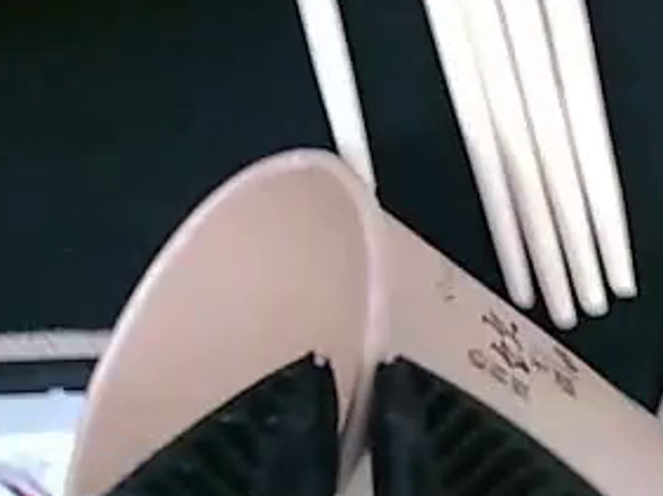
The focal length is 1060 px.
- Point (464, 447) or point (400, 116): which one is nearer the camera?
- point (464, 447)
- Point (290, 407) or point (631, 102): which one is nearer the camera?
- point (290, 407)
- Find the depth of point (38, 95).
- 0.189 m
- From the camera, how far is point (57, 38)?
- 0.183 m
